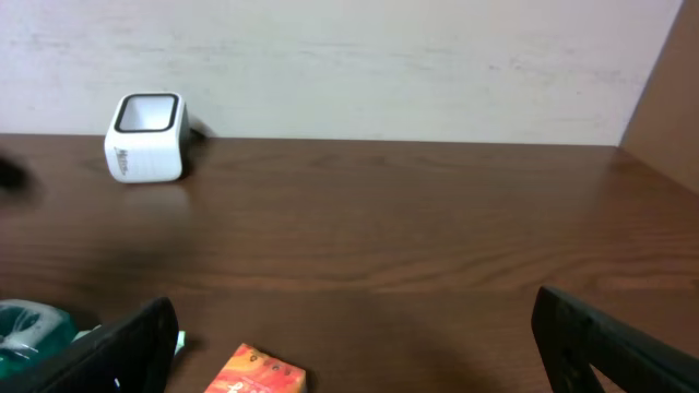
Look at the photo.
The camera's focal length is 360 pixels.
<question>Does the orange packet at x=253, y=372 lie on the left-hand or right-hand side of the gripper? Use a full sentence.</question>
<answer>Compared with the jaws, the orange packet at x=253, y=372 is off to the left.</answer>
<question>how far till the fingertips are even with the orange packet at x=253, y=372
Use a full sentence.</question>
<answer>Counting only the direction the gripper points, the orange packet at x=253, y=372 is ahead of the jaw tips by 8.7 cm.</answer>
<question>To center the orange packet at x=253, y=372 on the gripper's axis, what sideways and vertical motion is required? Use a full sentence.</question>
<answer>To center the orange packet at x=253, y=372 on the tool axis, the gripper moves 6.0 cm left and 12.8 cm down.</answer>
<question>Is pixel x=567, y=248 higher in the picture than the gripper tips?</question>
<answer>Yes.</answer>
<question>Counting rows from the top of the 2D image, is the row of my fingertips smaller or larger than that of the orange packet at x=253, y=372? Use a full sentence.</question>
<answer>The row number is smaller for the fingertips.</answer>
